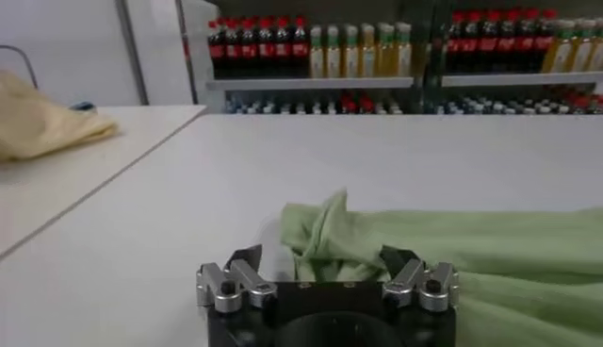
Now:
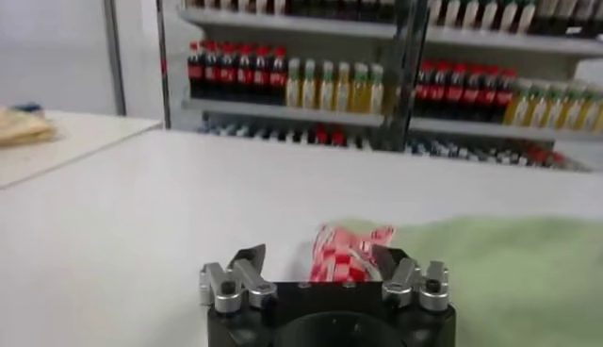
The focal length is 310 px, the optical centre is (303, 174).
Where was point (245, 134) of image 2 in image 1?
[272, 110]
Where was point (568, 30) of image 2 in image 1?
out of view
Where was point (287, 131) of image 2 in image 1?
[314, 103]
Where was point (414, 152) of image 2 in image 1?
[446, 111]
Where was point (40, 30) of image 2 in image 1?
[55, 27]
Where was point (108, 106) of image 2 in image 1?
[132, 96]
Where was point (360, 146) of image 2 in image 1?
[389, 111]
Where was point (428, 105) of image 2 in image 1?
[459, 59]
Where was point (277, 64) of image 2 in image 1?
[299, 34]
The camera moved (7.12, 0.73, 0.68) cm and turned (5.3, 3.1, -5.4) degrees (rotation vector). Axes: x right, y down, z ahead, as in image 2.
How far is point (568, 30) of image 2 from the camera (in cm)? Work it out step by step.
Match in image 1: out of view, so can't triangulate
Estimated depth ≈ 125.6 cm
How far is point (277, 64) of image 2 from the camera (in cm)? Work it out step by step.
Match in image 1: (299, 34)
Lens distortion: small
With the camera's turn undone = (299, 34) rotated by (-5.3, -3.1, 5.4) degrees = (294, 67)
Shift in x = 294 - 277 = 17 px
Pixels from centre = 294 - 303 = -9 px
Depth = (focal length * move right - pixels from centre * move ahead) / shift = (310 * 7.12 - (-9) * 0.68) / 17 = (2207.2 - (-6.12)) / 17 = 2213.32 / 17 = 130.2 cm
